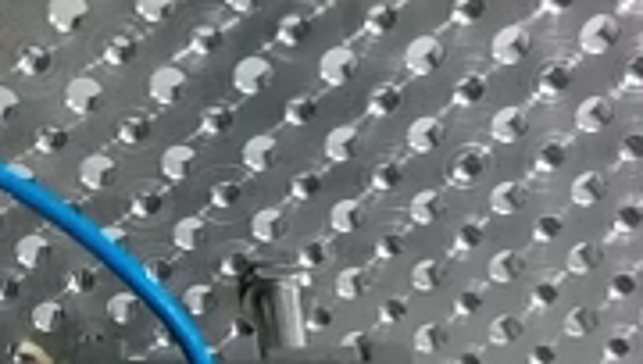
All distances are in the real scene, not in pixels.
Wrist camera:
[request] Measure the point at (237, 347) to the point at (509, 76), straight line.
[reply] Looks like 10.0 centimeters.
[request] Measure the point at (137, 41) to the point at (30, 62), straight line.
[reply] Looks like 2.6 centimeters.
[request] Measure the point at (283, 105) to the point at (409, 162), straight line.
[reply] Looks like 3.5 centimeters.
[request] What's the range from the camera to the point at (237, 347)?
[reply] 28.7 centimeters from the camera.
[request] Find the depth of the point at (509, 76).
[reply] Estimated at 26.1 centimeters.
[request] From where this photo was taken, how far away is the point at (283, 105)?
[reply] Close to 25.8 centimeters.
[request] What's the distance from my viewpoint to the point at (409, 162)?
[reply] Its depth is about 26.8 centimeters.
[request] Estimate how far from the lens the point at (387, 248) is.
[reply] Roughly 28.0 centimeters.
